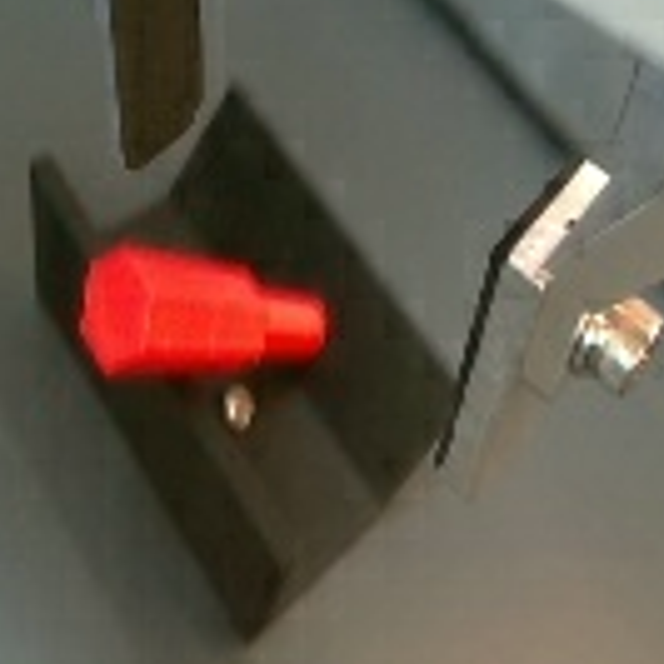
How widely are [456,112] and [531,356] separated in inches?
10.83

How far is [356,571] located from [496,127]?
0.621 ft

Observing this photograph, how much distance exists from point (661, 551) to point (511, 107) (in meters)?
0.17

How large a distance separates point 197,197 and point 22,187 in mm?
66

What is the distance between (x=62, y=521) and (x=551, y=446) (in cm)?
18.0

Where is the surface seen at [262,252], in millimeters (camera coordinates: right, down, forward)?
(-25, -21, 280)

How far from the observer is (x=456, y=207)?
0.35 meters

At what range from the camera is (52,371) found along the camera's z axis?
0.839 feet

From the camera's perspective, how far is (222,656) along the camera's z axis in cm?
23.0

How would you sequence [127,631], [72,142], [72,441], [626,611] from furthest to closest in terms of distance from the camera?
[72,142] → [626,611] → [72,441] → [127,631]

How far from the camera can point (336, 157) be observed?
1.113ft

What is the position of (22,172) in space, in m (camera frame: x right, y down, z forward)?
(-0.117, -0.045, 0.289)

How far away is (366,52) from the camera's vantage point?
0.38m

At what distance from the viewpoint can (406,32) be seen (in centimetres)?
39.0

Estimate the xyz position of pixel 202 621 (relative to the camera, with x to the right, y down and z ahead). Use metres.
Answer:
(-0.040, 0.067, 0.233)

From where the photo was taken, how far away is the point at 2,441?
23.9cm

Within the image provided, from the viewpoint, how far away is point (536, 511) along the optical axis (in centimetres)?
28.8

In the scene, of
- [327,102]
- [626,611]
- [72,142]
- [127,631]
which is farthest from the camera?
[327,102]

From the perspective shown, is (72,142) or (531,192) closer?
(72,142)

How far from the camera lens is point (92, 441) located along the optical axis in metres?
0.25

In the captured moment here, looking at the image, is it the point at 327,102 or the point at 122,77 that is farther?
the point at 327,102

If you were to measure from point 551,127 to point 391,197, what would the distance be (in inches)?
3.60

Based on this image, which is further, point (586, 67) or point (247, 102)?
point (586, 67)
